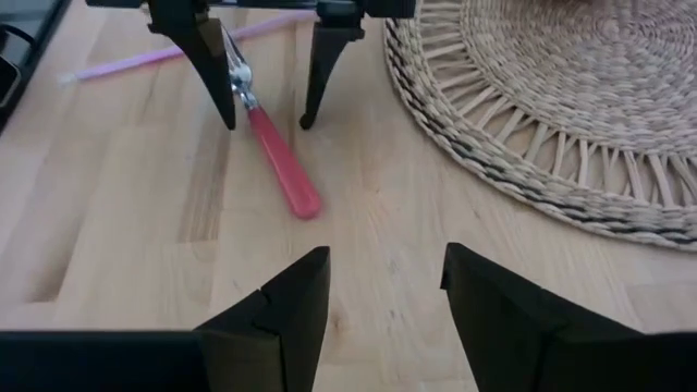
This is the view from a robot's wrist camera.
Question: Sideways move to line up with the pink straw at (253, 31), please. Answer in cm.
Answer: 9.9 cm left.

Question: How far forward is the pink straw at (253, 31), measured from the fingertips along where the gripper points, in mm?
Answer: 253 mm.

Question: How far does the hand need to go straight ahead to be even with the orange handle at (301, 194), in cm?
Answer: 12.0 cm.

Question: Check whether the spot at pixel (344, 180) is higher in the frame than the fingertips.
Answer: Yes.

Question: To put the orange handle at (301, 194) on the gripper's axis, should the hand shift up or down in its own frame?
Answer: Down.

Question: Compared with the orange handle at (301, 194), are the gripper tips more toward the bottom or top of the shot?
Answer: Bottom.

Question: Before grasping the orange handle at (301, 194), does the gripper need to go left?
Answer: Yes.

